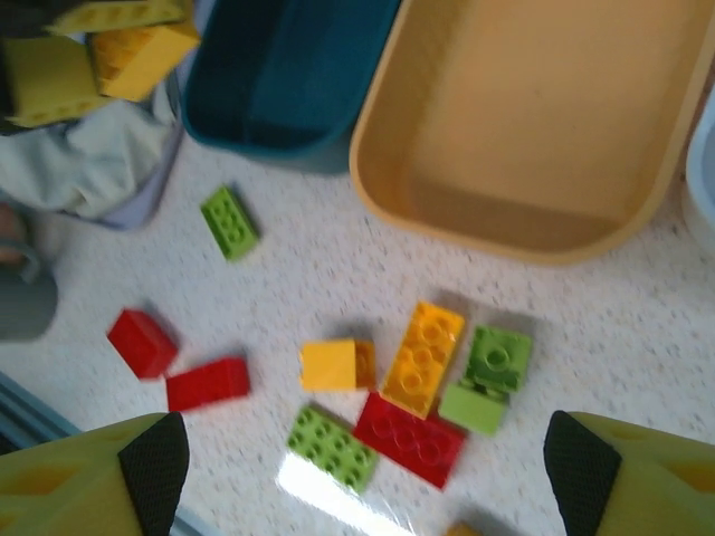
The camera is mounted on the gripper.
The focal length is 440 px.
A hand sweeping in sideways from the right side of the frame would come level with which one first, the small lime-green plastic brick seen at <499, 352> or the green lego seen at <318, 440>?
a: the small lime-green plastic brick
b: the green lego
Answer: a: the small lime-green plastic brick
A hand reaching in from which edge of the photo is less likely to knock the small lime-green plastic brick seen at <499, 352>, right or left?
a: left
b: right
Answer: a: left
